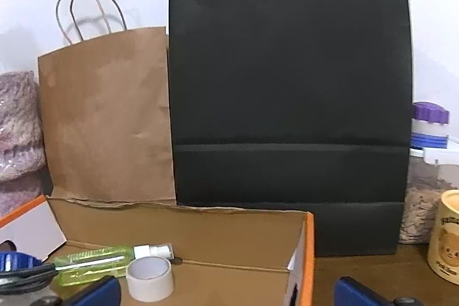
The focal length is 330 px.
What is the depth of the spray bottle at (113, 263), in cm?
34.1
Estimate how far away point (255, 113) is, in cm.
32.0
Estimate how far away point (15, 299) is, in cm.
21.2
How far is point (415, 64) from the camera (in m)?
0.376
